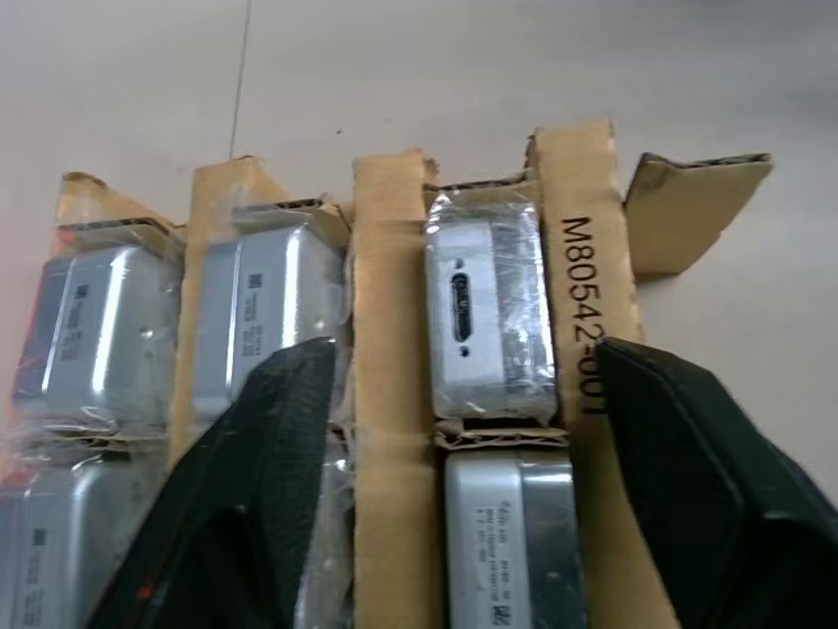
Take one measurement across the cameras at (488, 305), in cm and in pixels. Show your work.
Physical size ≈ 2.3 cm
Edge pixels: (427, 310), (546, 302)
Size in pixels = √((546 - 427)² + (310 - 302)²) = 119 px
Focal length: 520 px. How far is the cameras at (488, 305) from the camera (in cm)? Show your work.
Distance from the camera = focal length · physical size / size in pixels = 520 · 2.3 / 119 = 10.1 cm
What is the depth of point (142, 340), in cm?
11.1
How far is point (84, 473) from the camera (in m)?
0.103
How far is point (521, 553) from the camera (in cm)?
8.7
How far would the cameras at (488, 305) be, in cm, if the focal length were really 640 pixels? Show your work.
Distance from the camera = focal length · physical size / size in pixels = 640 · 2.3 / 119 = 12.4 cm
